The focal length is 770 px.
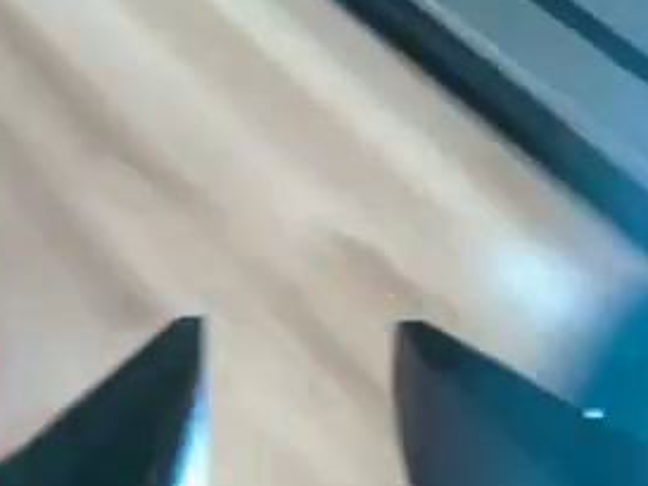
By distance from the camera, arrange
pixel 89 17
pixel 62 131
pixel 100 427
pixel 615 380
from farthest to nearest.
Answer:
pixel 89 17, pixel 62 131, pixel 615 380, pixel 100 427

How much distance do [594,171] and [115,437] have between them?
0.36 metres

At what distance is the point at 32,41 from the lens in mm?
392

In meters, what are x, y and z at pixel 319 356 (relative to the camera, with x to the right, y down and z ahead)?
(-0.003, 0.048, 0.328)

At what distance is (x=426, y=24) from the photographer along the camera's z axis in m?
0.43

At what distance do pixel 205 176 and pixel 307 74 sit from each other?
0.282ft

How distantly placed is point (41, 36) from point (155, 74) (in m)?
0.07

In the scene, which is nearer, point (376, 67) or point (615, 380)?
point (615, 380)

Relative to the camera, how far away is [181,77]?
39.5cm

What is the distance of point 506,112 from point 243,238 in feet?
0.52

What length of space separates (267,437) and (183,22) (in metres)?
0.23

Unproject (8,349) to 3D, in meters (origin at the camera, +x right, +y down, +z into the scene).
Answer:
(-0.131, 0.044, 0.305)

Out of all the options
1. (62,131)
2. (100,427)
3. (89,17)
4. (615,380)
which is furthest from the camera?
(89,17)

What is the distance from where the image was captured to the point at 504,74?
417mm

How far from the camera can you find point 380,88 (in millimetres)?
411

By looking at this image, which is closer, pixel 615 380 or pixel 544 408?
pixel 544 408

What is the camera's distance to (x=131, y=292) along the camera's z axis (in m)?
0.33

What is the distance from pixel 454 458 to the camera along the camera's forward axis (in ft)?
0.28

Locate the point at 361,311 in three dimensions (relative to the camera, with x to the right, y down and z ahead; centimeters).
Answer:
(1.5, 3.0, 34.3)

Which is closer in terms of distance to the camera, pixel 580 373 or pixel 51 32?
pixel 580 373

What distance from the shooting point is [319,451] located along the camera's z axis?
0.31 metres

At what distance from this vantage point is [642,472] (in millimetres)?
68

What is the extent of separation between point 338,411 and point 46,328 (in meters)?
0.13
